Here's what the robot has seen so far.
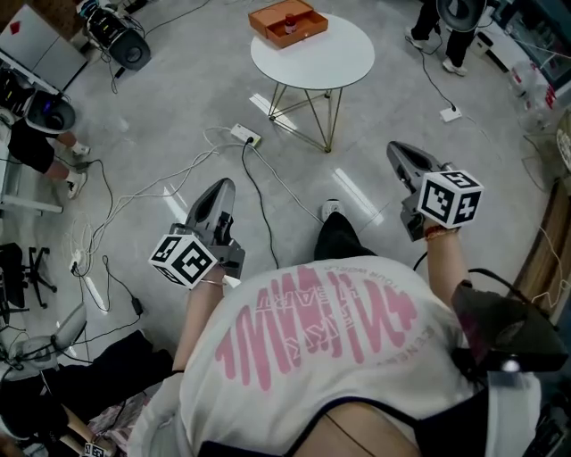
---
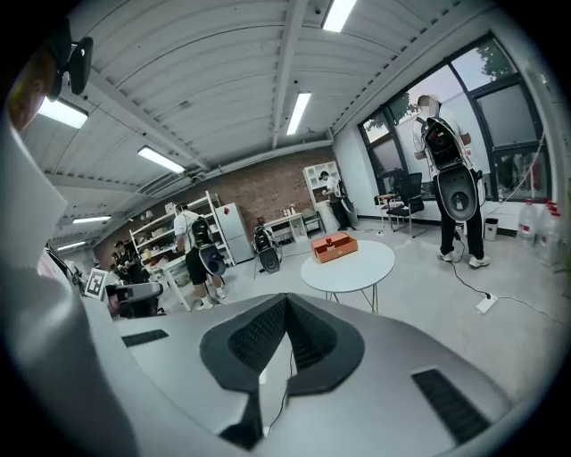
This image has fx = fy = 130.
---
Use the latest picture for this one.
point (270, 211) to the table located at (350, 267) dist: 3.45 m
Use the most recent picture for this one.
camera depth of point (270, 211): 3.89 m
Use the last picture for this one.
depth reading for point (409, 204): 1.63 m
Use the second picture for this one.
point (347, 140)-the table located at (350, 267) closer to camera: The table located at (350, 267)
